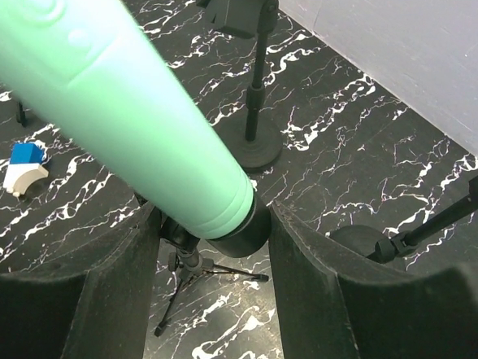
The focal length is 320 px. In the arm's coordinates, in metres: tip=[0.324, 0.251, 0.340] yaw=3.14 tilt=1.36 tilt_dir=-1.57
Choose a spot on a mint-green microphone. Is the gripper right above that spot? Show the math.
Mint-green microphone: pixel (52, 31)
Spot straight below the gripper: (215, 209)
Offset right in the image ≈ -0.028 m
Offset up in the image ≈ -0.002 m
Image right, in the arm's axes = (cos(yaw), sin(yaw)) = (cos(3.14), sin(3.14)) = (-1.000, 0.002)
Image up, in the arm's axes = (-sin(yaw), cos(yaw)) = (-0.002, -1.000)
Move = offset right × image right + offset up × image up = -0.028 × (-1.000, 0.002) + (-0.002) × (-0.002, -1.000) = (0.028, 0.002) m
New position = tip + move = (0.324, 0.251) + (0.028, 0.002) = (0.352, 0.253) m
Distance to move = √(0.028² + 0.002²) = 0.028 m
Lined up (within 0.02 m)? 0.028 ≥ 0.02, so no
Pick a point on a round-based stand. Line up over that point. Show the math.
Round-based stand: pixel (359, 238)
Spot straight below the gripper: (215, 209)
Offset right in the image ≈ 0.194 m
Offset up in the image ≈ 0.069 m, ignoring height (the point only appears below the landing spot because of the viewpoint)
Image right, in the arm's axes = (cos(yaw), sin(yaw)) = (cos(3.14), sin(3.14)) = (-1.000, 0.002)
Image up, in the arm's axes = (-sin(yaw), cos(yaw)) = (-0.002, -1.000)
Move = offset right × image right + offset up × image up = 0.194 × (-1.000, 0.002) + 0.069 × (-0.002, -1.000) = (-0.194, -0.069) m
New position = tip + move = (0.324, 0.251) + (-0.194, -0.069) = (0.130, 0.182) m
Distance to move = √((-0.194)² + (-0.069)²) = 0.206 m
Lined up already (within 0.02 m)? 0.206 ≥ 0.02, so no
